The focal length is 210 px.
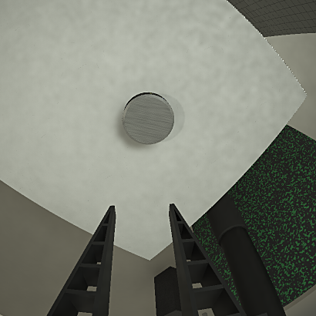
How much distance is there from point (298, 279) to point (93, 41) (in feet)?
2.265

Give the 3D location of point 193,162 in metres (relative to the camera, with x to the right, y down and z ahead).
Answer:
(0.071, 0.010, 0.410)

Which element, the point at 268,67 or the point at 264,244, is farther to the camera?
the point at 264,244

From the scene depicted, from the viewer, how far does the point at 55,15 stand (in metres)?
0.265

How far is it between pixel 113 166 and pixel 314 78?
1.358m

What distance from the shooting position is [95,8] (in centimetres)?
27.1

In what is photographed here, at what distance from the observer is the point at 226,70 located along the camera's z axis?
0.337 meters

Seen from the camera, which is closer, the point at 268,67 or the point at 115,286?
the point at 268,67

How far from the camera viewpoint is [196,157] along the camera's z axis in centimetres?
40.5

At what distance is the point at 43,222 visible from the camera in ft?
4.194

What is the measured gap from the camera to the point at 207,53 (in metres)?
0.322

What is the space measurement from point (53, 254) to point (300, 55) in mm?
2275

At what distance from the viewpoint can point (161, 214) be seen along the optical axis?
0.459 m

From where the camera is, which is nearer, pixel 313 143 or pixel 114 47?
pixel 114 47

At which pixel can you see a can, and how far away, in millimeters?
[148, 118], 328 millimeters

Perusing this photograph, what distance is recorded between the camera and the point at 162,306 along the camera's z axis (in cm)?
131.3

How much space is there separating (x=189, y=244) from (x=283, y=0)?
0.687 metres

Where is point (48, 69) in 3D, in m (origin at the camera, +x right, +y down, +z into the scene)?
(-0.187, -0.157, 0.305)
